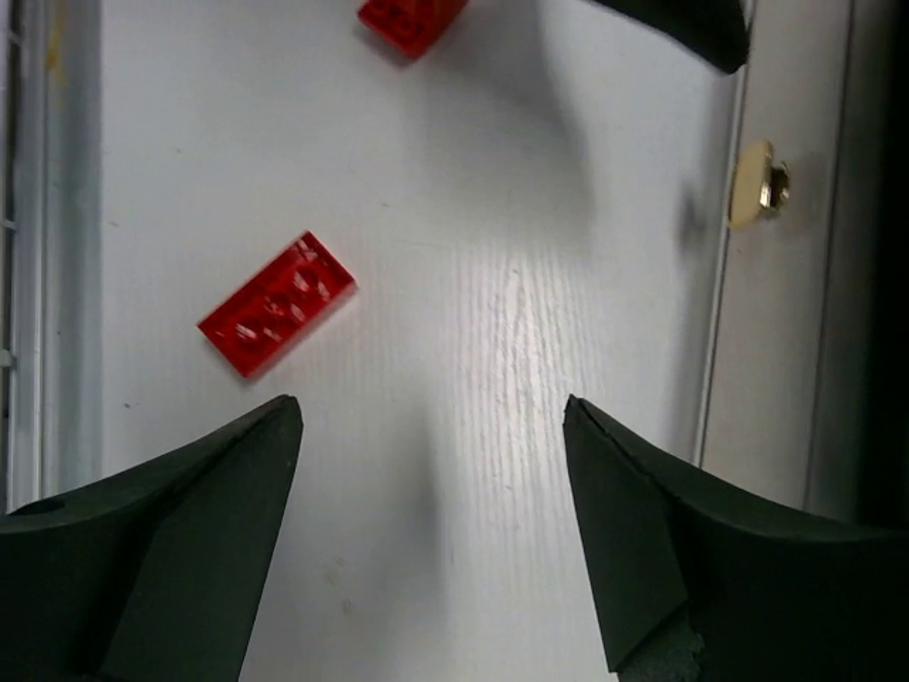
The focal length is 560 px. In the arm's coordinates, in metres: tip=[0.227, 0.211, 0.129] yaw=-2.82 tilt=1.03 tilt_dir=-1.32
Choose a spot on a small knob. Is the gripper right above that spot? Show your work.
Small knob: pixel (759, 198)
Where the gripper would land: (412, 418)
Error right in the picture ≈ 0.147 m
Error up in the picture ≈ 0.096 m
Picture right, in the arm's axes = (cos(yaw), sin(yaw)) = (cos(-2.82), sin(-2.82)) = (-0.949, -0.316)
Picture up, in the arm's axes = (-sin(yaw), cos(yaw)) = (0.316, -0.949)
Move = error right × picture right + error up × picture up = 0.147 × (-0.949, -0.316) + 0.096 × (0.316, -0.949) = (-0.109, -0.138) m
Goal = tip + move = (0.227, 0.211) + (-0.109, -0.138) = (0.118, 0.073) m
Distance to move = √((-0.109)² + (-0.138)²) = 0.176 m
Lined up (within 0.02 m)? 0.176 ≥ 0.02, so no
